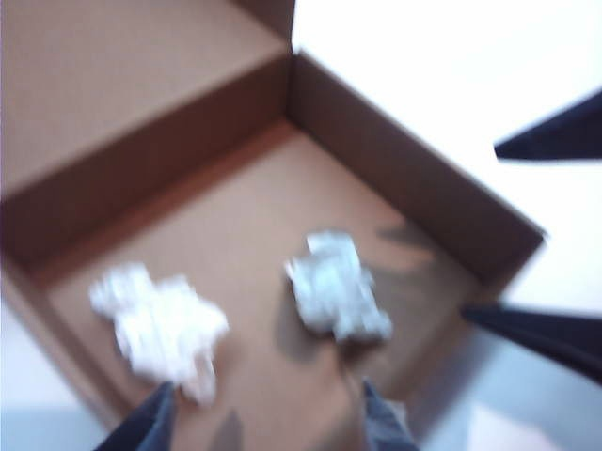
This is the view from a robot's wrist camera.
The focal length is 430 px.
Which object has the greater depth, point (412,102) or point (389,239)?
Point (412,102)
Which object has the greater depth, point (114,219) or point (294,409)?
Point (114,219)
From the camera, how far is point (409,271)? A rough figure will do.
264 millimeters
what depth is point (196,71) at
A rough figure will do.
239 millimeters
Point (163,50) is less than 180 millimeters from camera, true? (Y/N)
N
